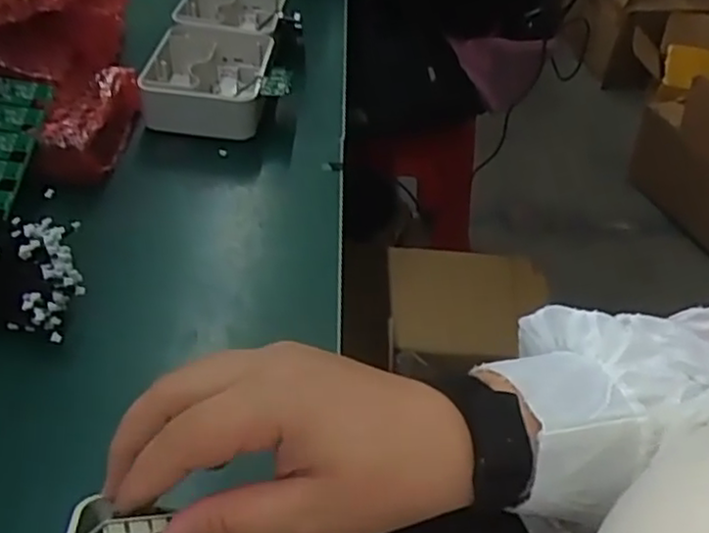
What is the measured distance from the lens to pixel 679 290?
1.642 meters

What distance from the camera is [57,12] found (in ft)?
1.744

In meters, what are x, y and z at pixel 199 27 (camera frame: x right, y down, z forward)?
(-0.144, -0.221, 0.651)

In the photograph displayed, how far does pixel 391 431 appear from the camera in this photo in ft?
0.856

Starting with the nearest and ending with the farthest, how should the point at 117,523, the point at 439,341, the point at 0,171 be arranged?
the point at 117,523, the point at 0,171, the point at 439,341

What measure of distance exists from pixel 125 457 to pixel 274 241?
0.811ft

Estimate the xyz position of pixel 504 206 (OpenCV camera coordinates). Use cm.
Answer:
(38.0, -15.2, 178.0)

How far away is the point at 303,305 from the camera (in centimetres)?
45.5

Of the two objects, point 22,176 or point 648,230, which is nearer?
point 22,176

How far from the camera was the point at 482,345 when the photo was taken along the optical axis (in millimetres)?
956

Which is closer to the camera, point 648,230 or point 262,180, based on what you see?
point 262,180

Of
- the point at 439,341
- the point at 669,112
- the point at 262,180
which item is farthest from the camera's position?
the point at 669,112

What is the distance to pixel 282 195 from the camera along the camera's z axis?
54.6 centimetres

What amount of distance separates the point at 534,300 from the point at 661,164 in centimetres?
73.3

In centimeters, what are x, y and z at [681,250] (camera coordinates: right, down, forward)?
(76.7, -3.8, 165.4)

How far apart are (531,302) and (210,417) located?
31.07 inches

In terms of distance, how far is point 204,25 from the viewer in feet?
2.140

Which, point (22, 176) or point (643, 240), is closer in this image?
point (22, 176)

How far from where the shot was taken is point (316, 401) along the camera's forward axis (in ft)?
0.838

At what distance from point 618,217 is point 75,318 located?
5.146ft

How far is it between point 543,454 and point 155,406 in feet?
0.514

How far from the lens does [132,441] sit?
0.900ft

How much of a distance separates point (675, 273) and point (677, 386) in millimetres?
1467
